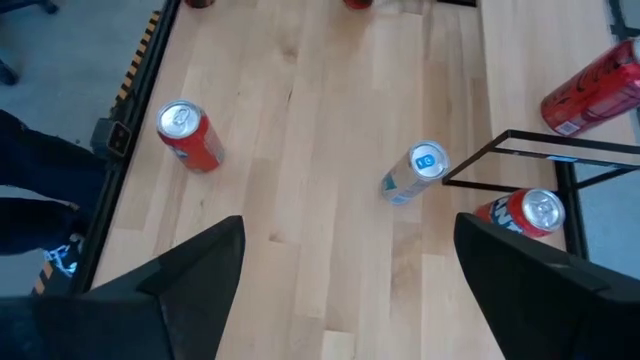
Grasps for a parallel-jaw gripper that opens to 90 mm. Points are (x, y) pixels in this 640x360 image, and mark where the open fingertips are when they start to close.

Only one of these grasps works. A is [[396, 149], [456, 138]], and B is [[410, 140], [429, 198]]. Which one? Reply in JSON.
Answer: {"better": "B", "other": "slips"}

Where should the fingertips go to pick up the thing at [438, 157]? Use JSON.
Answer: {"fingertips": [[400, 148], [439, 188]]}

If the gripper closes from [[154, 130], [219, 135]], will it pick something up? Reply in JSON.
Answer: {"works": true}

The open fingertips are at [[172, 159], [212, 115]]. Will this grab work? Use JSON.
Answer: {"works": true}

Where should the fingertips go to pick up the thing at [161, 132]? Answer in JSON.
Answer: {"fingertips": [[158, 148], [215, 116]]}

